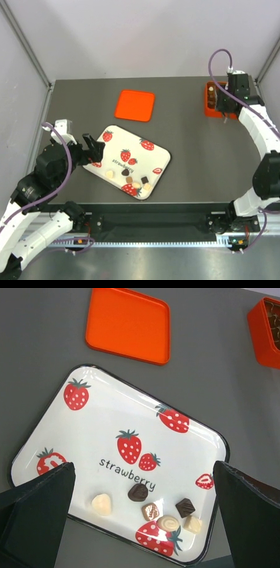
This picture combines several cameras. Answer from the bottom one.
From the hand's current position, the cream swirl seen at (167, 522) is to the right.
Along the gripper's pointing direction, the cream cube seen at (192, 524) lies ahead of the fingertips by 2.9 inches.
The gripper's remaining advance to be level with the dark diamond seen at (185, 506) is 3.8 inches.
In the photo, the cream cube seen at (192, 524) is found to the right of the gripper.
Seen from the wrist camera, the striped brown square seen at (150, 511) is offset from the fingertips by 0.5 inches right.
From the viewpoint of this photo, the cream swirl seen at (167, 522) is 16.0 inches away.
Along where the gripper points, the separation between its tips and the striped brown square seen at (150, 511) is 3.3 inches.
